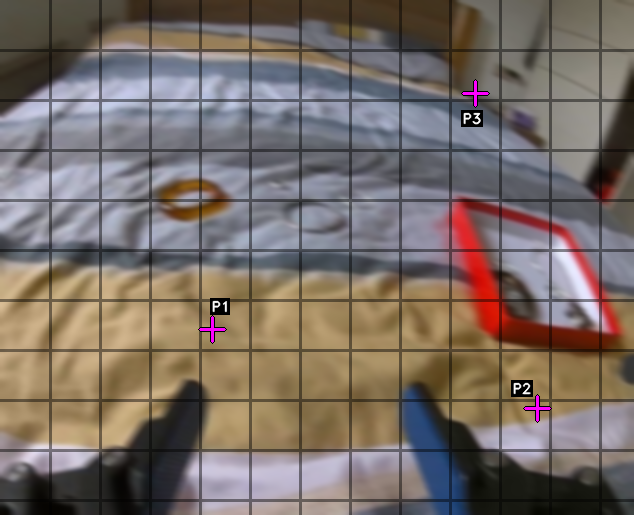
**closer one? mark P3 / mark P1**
Mark P1.

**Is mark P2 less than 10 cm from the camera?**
No.

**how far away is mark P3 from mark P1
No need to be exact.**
222 cm.

